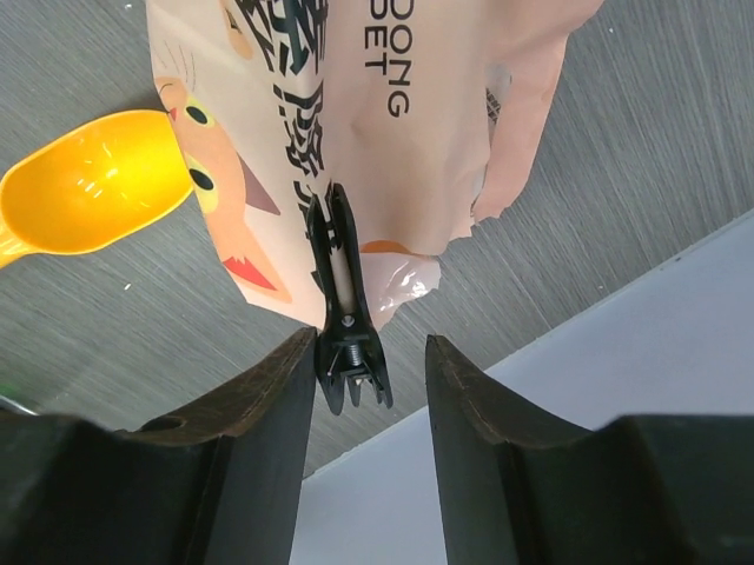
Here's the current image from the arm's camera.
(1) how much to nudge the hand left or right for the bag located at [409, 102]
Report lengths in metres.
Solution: Right: 0.012 m
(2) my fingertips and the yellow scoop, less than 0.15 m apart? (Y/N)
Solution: N
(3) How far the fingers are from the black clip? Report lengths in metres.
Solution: Around 0.011 m
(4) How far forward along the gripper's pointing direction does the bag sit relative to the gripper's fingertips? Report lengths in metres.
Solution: Around 0.047 m
